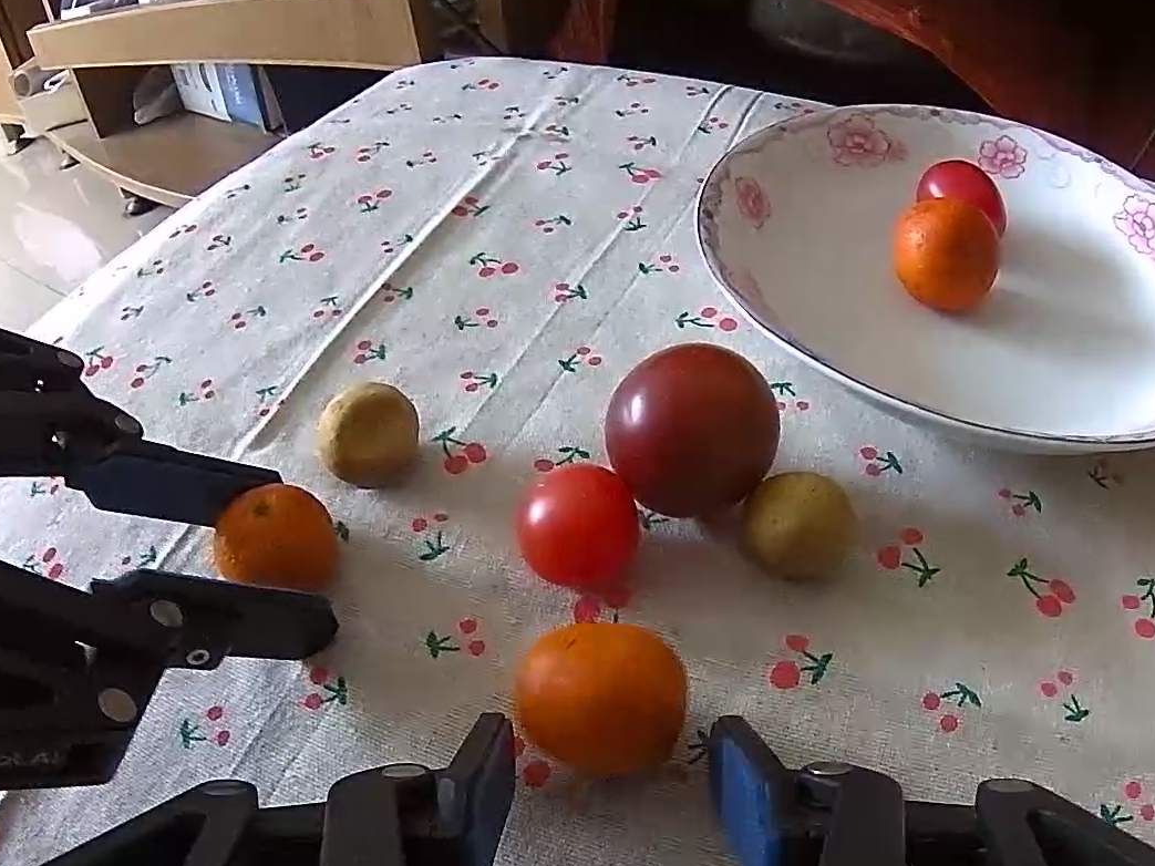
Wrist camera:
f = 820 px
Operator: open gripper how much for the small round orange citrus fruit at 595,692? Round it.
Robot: Around 3 centimeters across.
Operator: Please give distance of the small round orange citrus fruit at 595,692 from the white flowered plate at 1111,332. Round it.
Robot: That's roughly 21 centimeters.
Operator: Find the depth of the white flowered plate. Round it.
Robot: Roughly 23 centimeters from the viewpoint.
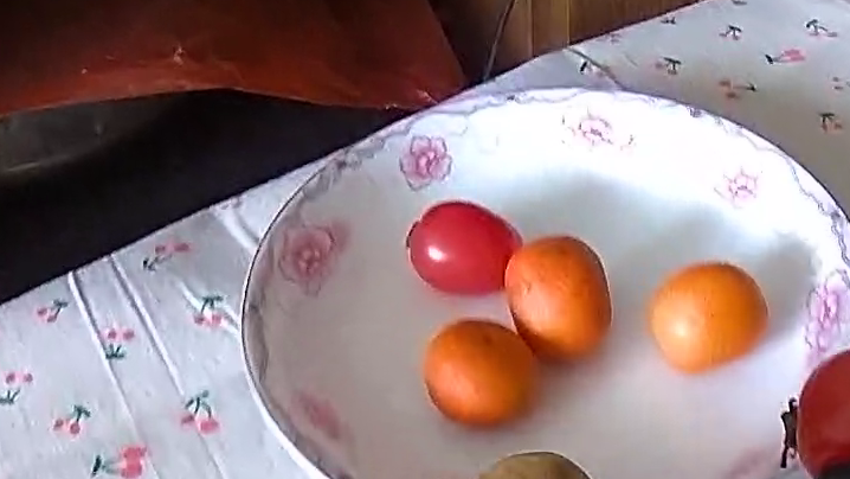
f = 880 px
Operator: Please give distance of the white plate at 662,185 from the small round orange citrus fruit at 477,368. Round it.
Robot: That's roughly 11 centimeters.
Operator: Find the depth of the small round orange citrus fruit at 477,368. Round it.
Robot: Roughly 23 centimeters from the viewpoint.
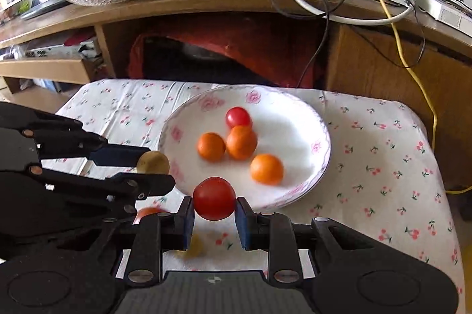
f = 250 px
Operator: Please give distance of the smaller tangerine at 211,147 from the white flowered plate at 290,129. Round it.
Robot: That's roughly 10 centimeters.
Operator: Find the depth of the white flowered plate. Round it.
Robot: Roughly 29 centimeters from the viewpoint.
